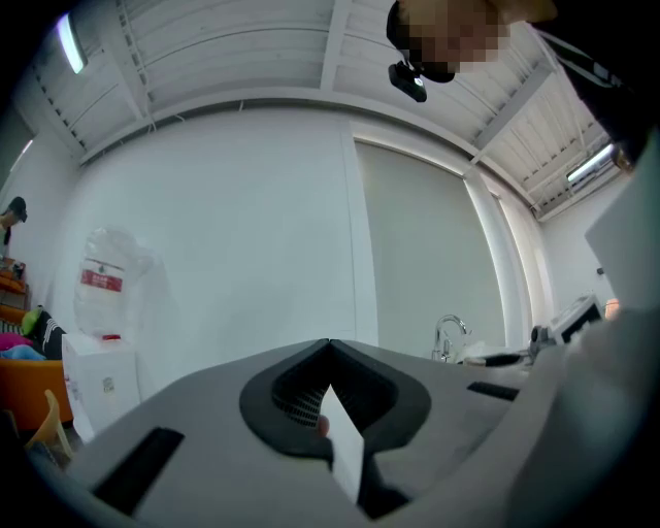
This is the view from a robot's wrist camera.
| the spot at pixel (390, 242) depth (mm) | 930 |
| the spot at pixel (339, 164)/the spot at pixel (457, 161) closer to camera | spot at pixel (339, 164) |
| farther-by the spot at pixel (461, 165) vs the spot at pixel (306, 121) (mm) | 347 |
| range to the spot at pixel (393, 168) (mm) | 1186 |
